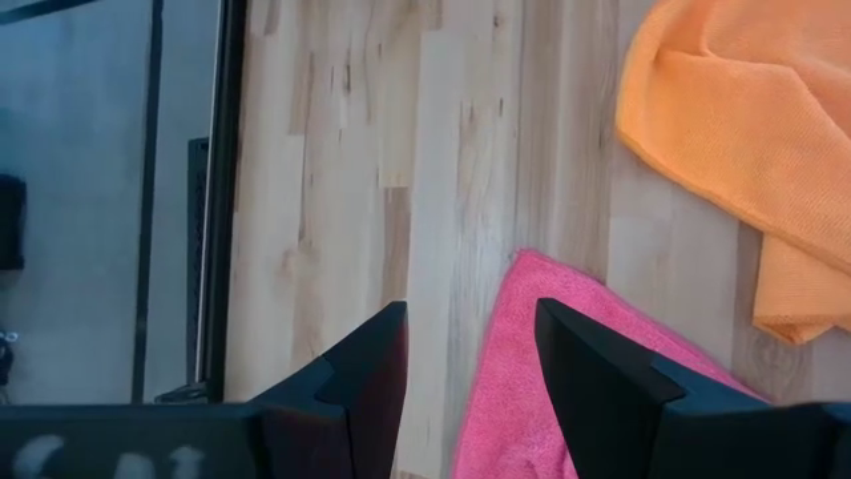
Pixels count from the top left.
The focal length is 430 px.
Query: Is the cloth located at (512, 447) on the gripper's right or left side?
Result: I'd say right.
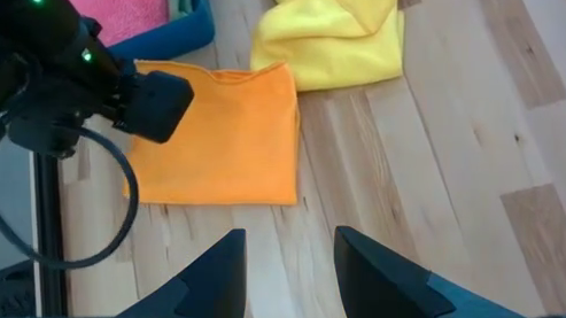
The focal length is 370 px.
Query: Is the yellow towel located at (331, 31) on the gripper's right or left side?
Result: I'd say right.
